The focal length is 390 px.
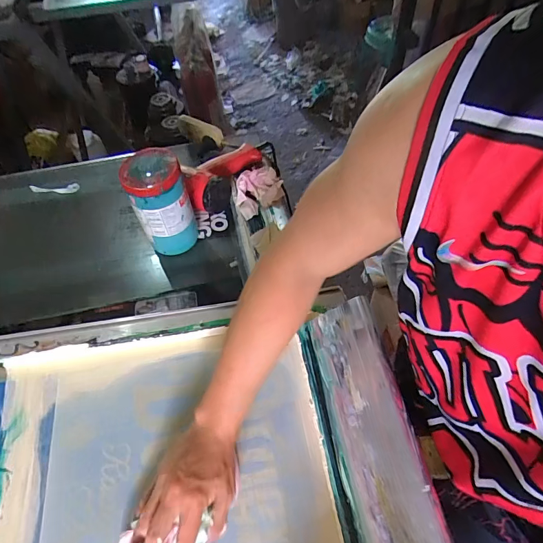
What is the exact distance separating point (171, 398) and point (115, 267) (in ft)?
0.997

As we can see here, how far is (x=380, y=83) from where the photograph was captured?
2393mm

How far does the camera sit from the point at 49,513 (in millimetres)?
456

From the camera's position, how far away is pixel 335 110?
2686 mm

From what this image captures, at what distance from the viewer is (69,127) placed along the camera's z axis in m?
2.412

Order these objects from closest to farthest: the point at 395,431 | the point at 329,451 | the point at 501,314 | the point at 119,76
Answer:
the point at 501,314 < the point at 395,431 < the point at 329,451 < the point at 119,76

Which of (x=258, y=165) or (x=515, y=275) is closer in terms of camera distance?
(x=515, y=275)

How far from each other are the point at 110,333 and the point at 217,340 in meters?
0.157

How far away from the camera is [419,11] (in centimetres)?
204.0

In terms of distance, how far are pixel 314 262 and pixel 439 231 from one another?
0.151 metres

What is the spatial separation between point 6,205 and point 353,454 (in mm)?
865

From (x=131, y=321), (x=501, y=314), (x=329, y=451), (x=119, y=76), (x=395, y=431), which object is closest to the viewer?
(x=501, y=314)

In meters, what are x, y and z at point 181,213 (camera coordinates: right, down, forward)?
(-0.152, -0.097, 0.655)

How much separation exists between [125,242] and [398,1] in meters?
2.167

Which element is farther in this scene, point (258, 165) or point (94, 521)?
point (258, 165)

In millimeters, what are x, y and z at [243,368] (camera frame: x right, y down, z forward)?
(-32, 112, 449)

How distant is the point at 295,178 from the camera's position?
2.262 metres

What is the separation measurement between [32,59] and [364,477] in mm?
2156

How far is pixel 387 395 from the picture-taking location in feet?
1.538

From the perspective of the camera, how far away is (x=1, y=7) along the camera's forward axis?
150.9cm

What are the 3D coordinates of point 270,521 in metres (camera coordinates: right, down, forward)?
(-0.001, 0.303, 0.470)

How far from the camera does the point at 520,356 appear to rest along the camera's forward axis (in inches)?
10.88

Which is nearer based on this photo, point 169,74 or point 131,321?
point 131,321
